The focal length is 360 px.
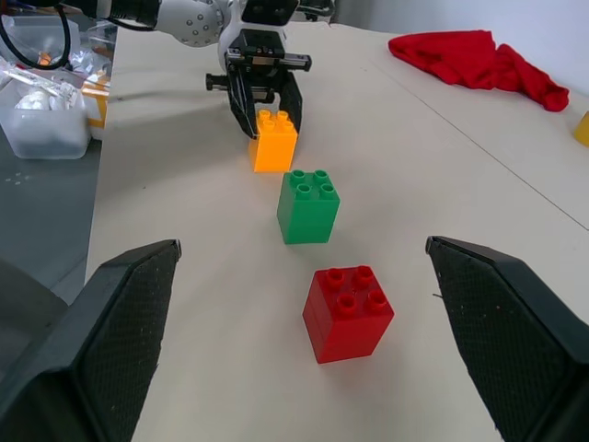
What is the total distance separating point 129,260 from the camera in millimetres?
79

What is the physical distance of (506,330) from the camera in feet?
0.226

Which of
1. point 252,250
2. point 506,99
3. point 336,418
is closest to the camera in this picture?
point 336,418

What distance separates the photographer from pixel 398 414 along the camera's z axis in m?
0.174

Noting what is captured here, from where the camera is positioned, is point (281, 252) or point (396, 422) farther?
point (281, 252)

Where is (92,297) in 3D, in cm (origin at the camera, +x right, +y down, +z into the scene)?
(-3.6, 1.4, 6.6)

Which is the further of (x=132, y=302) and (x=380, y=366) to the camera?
(x=380, y=366)

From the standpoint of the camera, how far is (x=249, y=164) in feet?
1.069

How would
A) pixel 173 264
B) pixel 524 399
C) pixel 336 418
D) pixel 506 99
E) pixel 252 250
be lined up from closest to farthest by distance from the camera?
pixel 524 399, pixel 173 264, pixel 336 418, pixel 252 250, pixel 506 99

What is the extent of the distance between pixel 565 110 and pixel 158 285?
0.700 metres

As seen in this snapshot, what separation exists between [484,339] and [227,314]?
0.507 feet

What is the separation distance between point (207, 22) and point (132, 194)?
203 mm

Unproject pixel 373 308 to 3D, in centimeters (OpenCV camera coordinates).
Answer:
(3.9, 4.1, 16.8)

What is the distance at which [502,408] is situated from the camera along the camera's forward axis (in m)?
0.071

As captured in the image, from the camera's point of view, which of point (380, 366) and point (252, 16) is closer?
point (380, 366)

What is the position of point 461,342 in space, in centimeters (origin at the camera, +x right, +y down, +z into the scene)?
(4.1, 2.9, 8.5)

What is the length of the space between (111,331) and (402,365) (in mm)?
172

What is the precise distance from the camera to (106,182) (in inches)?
11.15

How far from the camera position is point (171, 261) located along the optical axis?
97 mm

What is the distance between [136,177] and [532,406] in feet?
0.952

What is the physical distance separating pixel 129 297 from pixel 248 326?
141mm

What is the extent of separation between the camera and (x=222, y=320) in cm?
20.4

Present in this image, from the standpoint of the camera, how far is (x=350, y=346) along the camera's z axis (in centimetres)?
18.4
